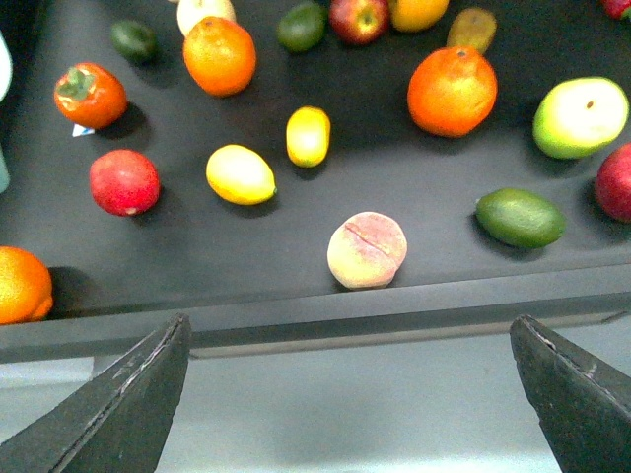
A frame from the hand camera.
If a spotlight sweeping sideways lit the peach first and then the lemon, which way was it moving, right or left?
Left
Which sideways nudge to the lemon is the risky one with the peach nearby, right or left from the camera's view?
Right
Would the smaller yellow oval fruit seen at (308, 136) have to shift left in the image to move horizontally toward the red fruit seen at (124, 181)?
Yes
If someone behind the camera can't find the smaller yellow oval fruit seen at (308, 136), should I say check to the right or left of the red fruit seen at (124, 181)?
Right
